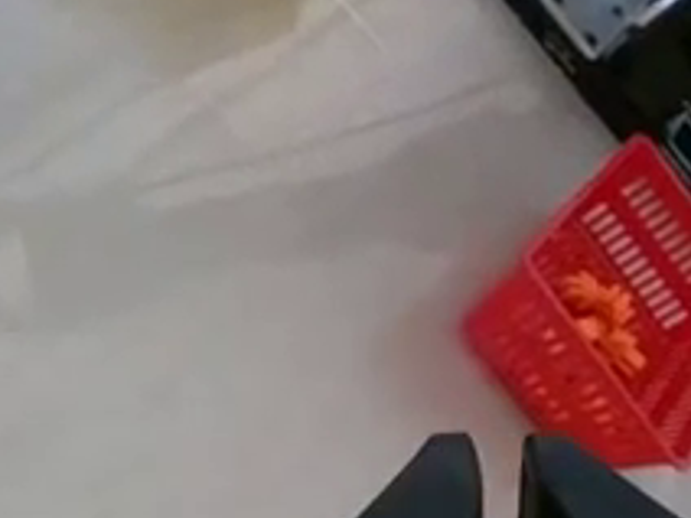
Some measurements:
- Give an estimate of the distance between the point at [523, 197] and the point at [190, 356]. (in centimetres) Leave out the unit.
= 23.6
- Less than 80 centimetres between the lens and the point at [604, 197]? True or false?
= true
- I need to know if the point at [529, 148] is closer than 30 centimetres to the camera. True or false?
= false
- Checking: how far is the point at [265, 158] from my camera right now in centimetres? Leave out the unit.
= 45.0
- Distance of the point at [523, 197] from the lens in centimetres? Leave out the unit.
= 55.5
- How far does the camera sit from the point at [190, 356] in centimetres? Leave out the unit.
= 38.5
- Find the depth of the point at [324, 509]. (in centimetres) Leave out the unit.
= 38.9
